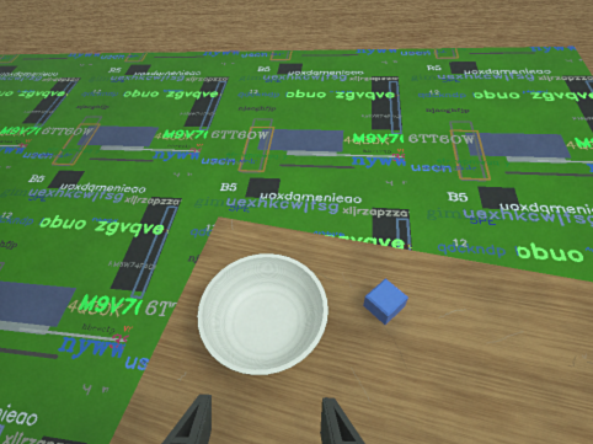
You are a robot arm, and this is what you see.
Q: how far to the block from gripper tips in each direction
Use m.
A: right by 0.082 / up by 0.004 / forward by 0.114
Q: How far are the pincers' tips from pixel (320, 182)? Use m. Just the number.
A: 0.250
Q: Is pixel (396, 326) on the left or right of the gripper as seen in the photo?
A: right
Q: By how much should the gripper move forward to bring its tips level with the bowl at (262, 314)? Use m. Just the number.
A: 0.130
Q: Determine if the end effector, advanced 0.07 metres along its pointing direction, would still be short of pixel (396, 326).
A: yep
